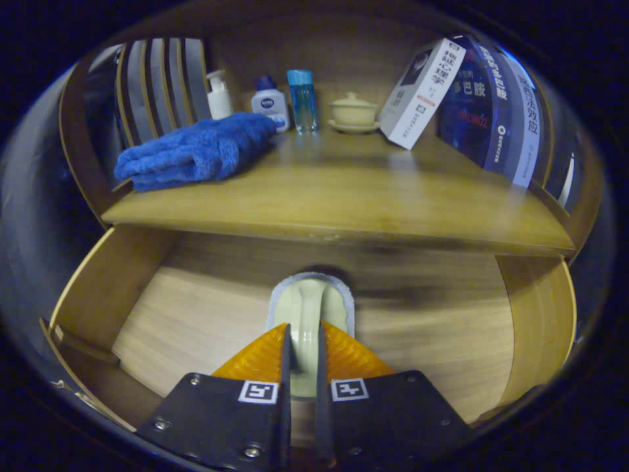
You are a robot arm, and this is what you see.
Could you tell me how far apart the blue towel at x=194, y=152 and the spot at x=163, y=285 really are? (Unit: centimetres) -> 21.0 cm
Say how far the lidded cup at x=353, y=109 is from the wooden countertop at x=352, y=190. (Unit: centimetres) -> 19.8 cm
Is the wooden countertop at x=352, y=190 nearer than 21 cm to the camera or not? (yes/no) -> yes
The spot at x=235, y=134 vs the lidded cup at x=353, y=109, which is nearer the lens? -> the spot at x=235, y=134
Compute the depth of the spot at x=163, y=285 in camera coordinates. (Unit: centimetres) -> 23.6 cm
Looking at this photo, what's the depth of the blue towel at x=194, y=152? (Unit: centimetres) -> 15.3 cm
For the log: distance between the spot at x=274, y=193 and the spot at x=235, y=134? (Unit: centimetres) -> 8.6 cm
